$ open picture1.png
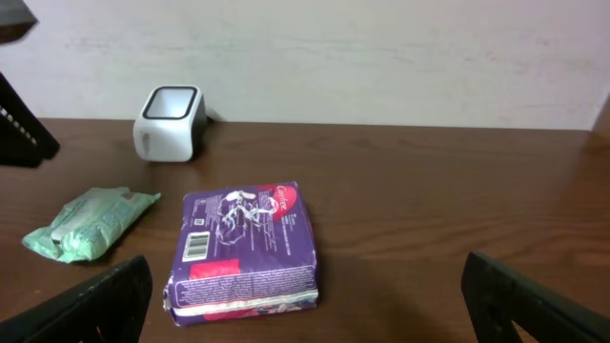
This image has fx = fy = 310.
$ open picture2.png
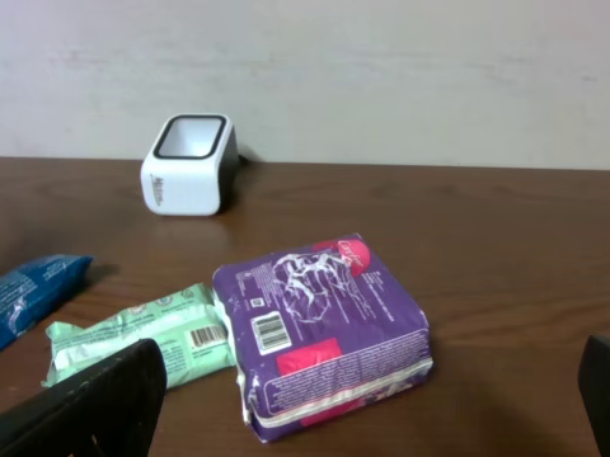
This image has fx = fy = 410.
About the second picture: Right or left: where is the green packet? left
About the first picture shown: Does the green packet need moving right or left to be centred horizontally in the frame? right
